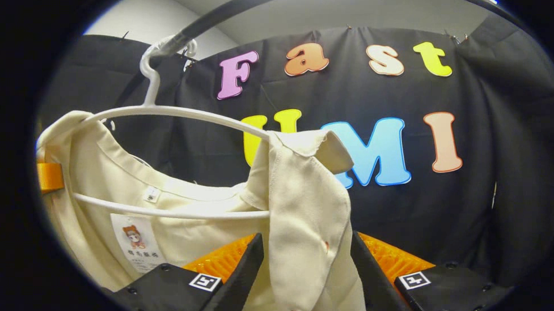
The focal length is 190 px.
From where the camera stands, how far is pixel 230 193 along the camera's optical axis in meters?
0.17

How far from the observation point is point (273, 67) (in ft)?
2.80

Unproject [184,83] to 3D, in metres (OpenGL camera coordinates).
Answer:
(-0.630, 0.530, -1.002)

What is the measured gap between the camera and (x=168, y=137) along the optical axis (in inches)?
38.75

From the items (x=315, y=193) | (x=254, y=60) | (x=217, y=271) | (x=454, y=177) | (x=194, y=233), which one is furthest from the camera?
(x=254, y=60)

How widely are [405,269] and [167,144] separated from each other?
3.907ft

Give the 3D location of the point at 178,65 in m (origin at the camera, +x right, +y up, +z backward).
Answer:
(-0.702, 0.679, -0.961)

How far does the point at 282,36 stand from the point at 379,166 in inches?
39.05

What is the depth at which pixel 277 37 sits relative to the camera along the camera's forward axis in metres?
0.89

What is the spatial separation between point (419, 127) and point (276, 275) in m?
0.81

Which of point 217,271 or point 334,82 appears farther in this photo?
point 334,82

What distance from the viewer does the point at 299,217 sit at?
0.394 ft

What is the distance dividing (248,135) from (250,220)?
730 millimetres

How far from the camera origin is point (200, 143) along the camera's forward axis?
91.8 centimetres

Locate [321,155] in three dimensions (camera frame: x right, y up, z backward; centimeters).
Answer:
(3.7, 0.0, -14.7)

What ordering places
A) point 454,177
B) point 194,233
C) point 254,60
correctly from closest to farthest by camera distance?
point 194,233, point 454,177, point 254,60

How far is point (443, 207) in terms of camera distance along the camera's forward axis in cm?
52.1

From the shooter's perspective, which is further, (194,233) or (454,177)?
(454,177)

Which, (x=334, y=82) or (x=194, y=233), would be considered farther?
(x=334, y=82)

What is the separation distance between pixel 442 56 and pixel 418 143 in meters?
0.70

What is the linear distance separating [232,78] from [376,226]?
1.12 metres

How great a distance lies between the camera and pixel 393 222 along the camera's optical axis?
0.60 m

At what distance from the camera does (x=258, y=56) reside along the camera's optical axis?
35.42 inches
